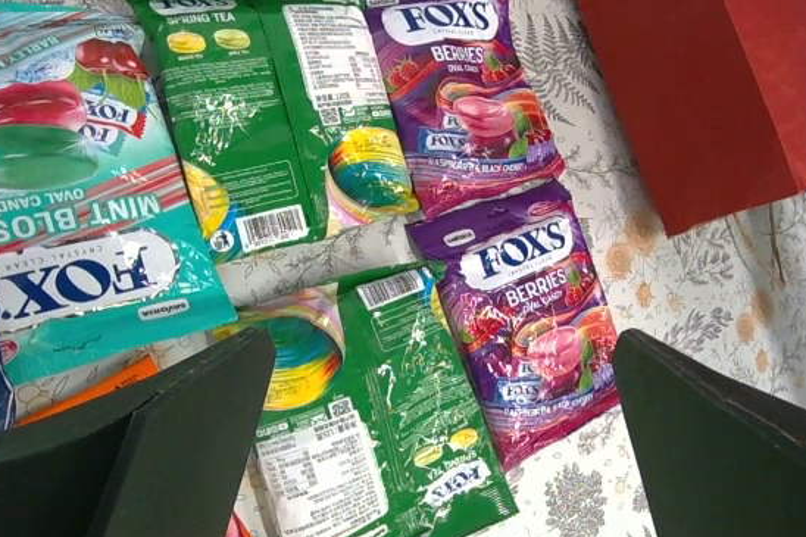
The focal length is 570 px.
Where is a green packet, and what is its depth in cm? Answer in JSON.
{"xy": [381, 468], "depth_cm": 31.1}
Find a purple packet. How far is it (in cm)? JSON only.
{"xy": [525, 303], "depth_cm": 38.9}
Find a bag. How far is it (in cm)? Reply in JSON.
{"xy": [90, 236], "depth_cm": 26.2}
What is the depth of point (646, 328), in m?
0.48
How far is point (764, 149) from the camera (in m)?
0.40
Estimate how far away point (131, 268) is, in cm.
27.2
